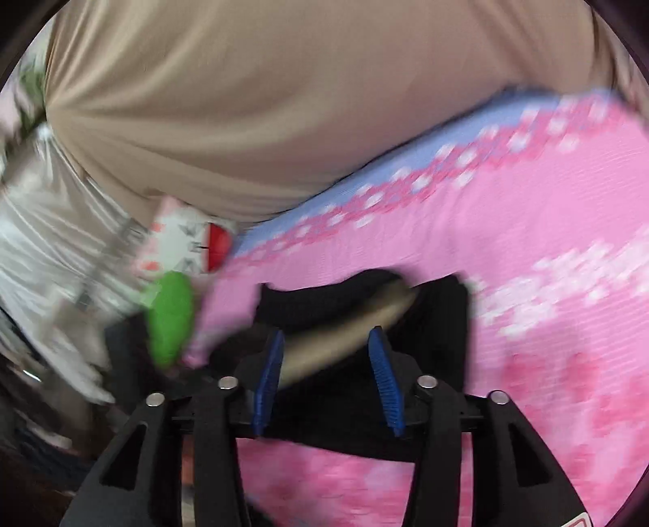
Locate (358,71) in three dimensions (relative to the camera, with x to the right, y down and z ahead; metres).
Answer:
(0.054, -0.328, 0.312)

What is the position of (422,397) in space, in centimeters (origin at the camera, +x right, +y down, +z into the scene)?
(3.1, 4.1, 7.0)

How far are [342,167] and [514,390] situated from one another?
55.5cm

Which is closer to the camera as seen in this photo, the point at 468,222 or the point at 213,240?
the point at 468,222

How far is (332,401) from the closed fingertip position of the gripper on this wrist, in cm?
14.4

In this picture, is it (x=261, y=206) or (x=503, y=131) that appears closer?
(x=503, y=131)

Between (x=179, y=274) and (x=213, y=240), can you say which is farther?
(x=213, y=240)

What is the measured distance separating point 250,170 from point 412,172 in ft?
1.31

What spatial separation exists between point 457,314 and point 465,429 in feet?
0.52

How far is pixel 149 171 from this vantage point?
0.65 metres

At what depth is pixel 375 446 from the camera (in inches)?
7.01

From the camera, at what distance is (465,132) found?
0.36 meters

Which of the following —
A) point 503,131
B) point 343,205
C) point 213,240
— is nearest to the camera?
point 503,131

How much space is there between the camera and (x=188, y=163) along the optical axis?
594 millimetres

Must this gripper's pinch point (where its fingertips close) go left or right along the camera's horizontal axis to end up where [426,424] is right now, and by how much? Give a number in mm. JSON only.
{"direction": "right", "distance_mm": 29}

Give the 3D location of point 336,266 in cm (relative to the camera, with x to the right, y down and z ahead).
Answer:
(1.7, -0.7, 40.8)

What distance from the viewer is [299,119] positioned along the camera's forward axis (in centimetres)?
41.0

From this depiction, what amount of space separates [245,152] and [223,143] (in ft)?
0.20

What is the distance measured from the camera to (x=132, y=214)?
798mm

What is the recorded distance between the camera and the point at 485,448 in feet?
0.16

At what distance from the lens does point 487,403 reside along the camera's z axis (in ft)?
0.20

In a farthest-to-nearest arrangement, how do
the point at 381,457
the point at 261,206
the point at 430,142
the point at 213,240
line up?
the point at 213,240
the point at 261,206
the point at 430,142
the point at 381,457

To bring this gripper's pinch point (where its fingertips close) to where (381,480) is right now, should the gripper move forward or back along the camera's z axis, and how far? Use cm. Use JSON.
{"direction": "forward", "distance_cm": 2.3}

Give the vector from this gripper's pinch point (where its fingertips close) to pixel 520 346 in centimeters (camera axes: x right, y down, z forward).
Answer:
(15.6, 2.5, 2.1)

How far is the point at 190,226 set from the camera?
818 mm

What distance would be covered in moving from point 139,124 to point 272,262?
0.55 meters

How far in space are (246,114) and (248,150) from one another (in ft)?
0.31
